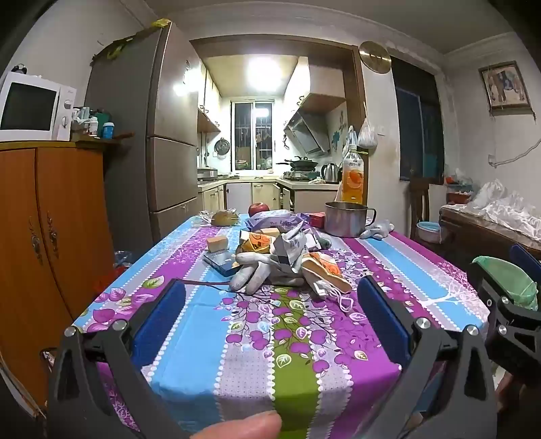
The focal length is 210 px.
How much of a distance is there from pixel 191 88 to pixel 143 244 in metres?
0.993

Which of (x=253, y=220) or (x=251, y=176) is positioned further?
(x=251, y=176)

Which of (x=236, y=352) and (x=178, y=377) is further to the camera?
(x=236, y=352)

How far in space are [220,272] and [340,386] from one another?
0.308 m

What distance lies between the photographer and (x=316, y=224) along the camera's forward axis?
0.720m

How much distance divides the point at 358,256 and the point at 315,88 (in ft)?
6.007

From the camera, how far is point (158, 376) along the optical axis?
15.8cm

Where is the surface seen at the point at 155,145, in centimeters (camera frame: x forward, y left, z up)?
(79.8, 52.7, 36.3)

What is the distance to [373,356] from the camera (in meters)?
0.190

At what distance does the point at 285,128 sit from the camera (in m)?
3.264

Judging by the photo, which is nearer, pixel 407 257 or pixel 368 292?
pixel 368 292

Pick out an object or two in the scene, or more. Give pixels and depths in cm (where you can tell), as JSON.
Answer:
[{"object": "apple", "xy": [259, 208]}, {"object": "blue box", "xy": [221, 262], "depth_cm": 42.4}, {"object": "wooden cabinet", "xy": [51, 236]}, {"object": "steel mug", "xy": [347, 220], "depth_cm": 61.0}, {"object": "purple bag", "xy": [274, 220], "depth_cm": 64.3}, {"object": "orange drink bottle", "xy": [353, 176], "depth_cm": 73.9}]

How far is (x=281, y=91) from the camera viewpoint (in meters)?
3.087

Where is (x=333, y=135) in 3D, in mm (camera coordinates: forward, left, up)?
(2275, -764, 1074)

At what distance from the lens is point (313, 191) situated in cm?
192.0

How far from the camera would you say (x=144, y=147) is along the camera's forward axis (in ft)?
2.593

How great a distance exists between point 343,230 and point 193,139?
1127 millimetres

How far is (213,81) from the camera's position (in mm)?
2477
